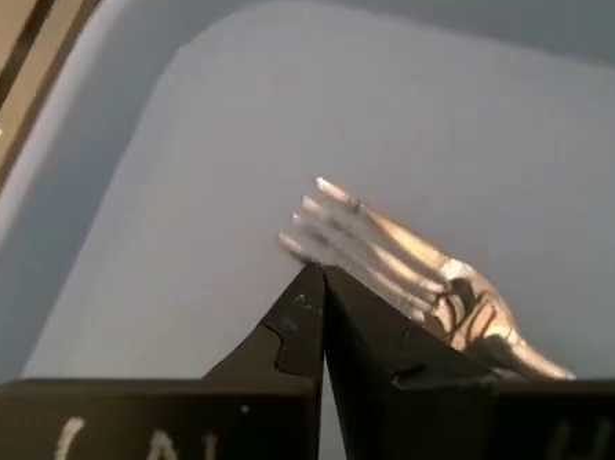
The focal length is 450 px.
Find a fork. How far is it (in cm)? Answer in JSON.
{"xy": [341, 234], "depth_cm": 13.1}
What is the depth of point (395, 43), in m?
0.141
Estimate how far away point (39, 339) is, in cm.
14.6
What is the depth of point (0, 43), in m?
1.370
